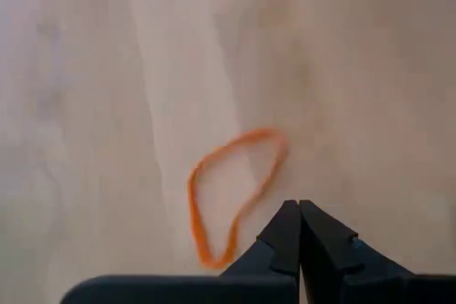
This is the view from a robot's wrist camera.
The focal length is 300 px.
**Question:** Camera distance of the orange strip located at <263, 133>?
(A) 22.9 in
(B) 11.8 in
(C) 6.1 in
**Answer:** (C)

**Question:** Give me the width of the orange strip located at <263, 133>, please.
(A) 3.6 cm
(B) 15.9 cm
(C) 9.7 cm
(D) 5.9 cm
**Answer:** (A)

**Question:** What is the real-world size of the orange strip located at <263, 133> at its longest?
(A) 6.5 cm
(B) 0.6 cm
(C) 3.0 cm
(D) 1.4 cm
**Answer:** (A)

